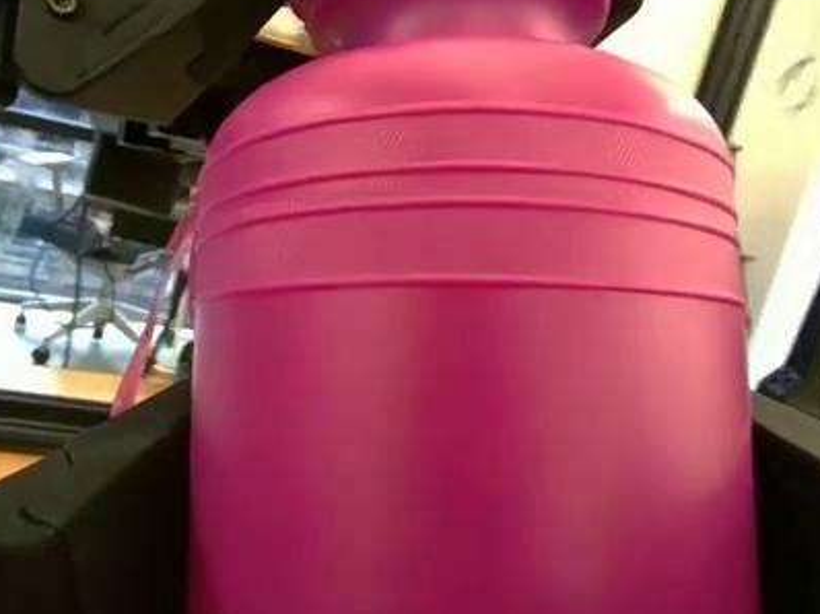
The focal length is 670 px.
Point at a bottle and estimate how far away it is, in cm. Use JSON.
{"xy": [474, 402], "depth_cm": 6.3}
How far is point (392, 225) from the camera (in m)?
0.07
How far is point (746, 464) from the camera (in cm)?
7.3
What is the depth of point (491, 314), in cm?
6.4
